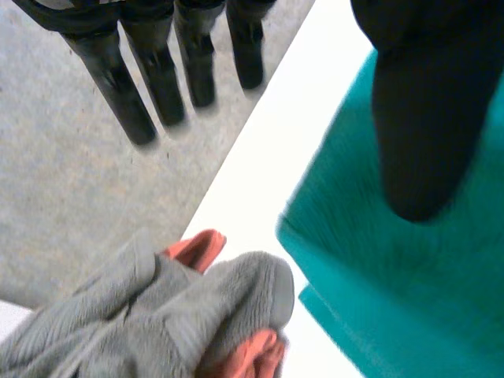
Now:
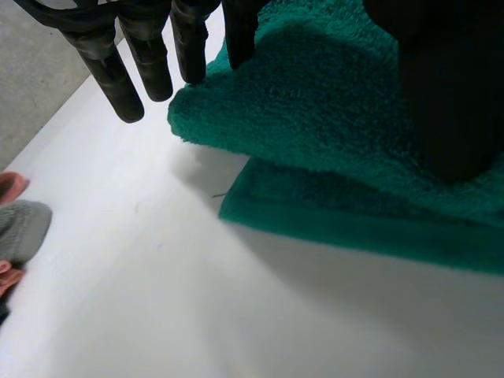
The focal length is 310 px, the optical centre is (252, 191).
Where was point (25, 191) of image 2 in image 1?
[226, 247]
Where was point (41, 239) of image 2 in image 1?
[292, 295]
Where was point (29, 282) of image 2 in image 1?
[304, 356]
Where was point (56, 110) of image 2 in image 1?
[218, 170]
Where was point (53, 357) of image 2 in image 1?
out of view
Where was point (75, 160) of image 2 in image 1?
[285, 197]
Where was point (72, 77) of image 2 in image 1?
[228, 135]
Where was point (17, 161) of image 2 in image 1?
[194, 225]
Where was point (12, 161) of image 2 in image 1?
[187, 227]
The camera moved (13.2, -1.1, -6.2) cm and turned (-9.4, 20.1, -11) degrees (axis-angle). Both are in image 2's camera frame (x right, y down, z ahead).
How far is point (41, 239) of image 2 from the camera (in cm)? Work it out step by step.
In image 1: (292, 295)
Lens distortion: small
Corrected for the turn = (292, 295) rotated by (9.4, -20.1, 11) degrees = (167, 238)
Disparity in x = 167 - 41 = 126 px
Pixels from centre = 167 - 252 = -85 px
Depth = (focal length · move right - pixels from centre · move ahead) / disparity = (310 · 13.2 - (-85) · (-6.2)) / 126 = (4092 - 527) / 126 = 3565 / 126 = 28.3 cm
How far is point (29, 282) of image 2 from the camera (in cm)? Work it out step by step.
In image 1: (304, 356)
Lens distortion: small
Corrected for the turn = (304, 356) rotated by (9.4, -20.1, 11) degrees = (168, 294)
Disparity in x = 168 - 29 = 139 px
Pixels from centre = 168 - 252 = -84 px
Depth = (focal length · move right - pixels from centre · move ahead) / disparity = (310 · 13.2 - (-84) · (-6.2)) / 139 = (4092 - 520.8) / 139 = 3571.2 / 139 = 25.7 cm
